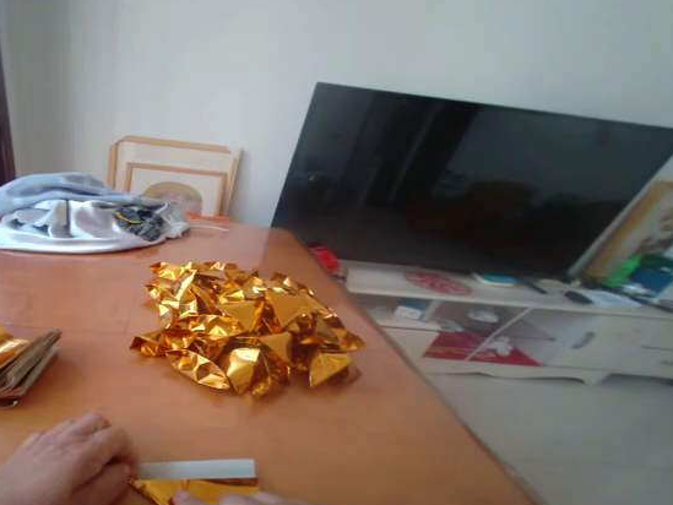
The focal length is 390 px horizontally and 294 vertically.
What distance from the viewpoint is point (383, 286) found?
1627 mm

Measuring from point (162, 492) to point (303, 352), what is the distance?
26.3 centimetres

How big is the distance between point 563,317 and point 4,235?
2107 mm

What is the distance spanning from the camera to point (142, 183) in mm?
1421

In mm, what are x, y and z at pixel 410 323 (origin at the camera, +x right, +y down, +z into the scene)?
(275, 386, 1742)

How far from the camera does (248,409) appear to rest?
0.39m

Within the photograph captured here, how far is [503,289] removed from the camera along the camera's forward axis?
1.89 m

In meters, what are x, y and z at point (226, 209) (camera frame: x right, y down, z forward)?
(-0.426, -0.237, 1.550)

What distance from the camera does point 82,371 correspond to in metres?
0.36

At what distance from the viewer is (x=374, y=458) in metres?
0.38

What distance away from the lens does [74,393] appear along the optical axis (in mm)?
327

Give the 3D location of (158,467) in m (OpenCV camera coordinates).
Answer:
(-0.138, 0.237, 0.273)

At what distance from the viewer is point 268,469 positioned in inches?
12.60

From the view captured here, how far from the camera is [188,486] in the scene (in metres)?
0.27
